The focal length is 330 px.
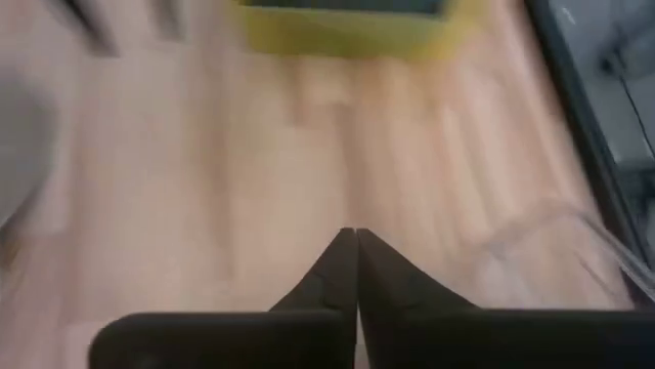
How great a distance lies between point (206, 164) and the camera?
317 mm

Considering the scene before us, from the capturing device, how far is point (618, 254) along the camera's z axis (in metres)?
0.341

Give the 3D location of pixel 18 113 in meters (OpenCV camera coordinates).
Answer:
(-0.287, -0.068, 0.308)

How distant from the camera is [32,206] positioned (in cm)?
28.7

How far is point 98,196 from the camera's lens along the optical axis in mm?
296

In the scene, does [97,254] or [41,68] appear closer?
[97,254]

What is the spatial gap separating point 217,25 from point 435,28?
0.234 metres

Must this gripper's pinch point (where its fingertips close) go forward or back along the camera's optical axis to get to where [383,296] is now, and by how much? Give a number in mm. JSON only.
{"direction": "back", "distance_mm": 40}

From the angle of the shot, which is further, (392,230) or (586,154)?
(586,154)

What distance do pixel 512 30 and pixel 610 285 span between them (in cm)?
31.1

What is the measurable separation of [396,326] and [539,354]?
1.13 inches

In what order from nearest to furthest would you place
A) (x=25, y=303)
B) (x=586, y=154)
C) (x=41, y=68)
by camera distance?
(x=25, y=303) < (x=41, y=68) < (x=586, y=154)

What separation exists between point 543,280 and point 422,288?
1.097ft

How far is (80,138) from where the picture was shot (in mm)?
308

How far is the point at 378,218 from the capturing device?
0.322 m

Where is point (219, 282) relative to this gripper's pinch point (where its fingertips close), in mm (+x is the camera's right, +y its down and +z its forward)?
(-103, 65, 180)

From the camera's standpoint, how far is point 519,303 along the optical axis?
0.316 meters

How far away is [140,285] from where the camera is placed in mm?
281

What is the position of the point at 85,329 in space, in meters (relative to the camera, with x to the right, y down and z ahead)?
(-0.195, 0.116, 0.267)

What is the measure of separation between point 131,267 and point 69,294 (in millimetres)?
51

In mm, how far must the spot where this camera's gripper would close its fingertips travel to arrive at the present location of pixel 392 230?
220

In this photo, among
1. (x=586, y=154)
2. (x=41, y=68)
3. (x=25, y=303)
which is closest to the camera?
(x=25, y=303)

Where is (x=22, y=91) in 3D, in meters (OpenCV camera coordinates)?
(-0.289, -0.090, 0.314)

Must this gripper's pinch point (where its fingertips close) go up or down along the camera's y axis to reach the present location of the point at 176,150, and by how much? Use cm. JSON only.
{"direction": "up", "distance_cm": 5.3}

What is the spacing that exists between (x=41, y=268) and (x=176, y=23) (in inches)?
10.59

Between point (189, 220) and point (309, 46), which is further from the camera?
point (309, 46)

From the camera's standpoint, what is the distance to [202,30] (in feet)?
1.171
